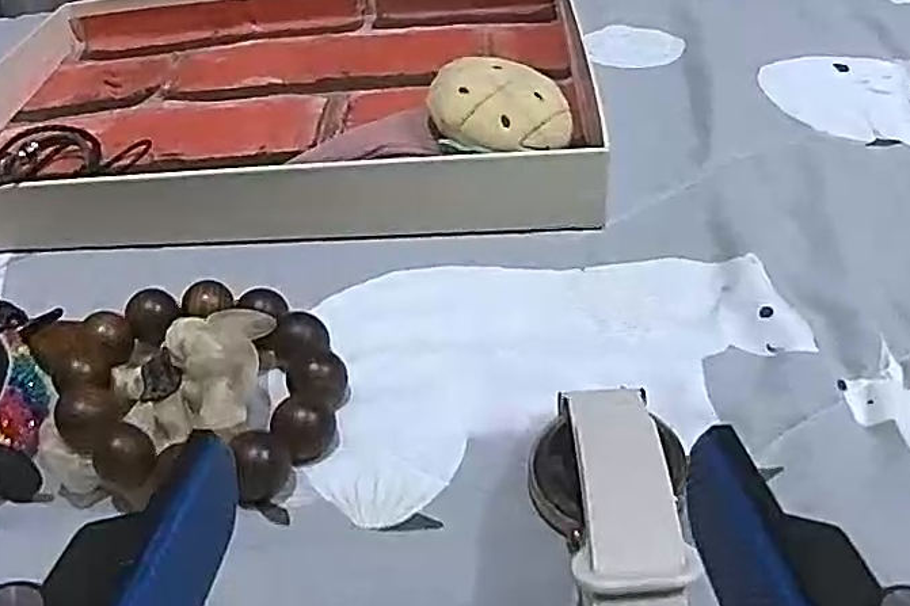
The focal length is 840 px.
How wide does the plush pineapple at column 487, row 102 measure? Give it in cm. 5.5 centimetres
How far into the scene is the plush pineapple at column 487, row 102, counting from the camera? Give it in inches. 12.7 inches
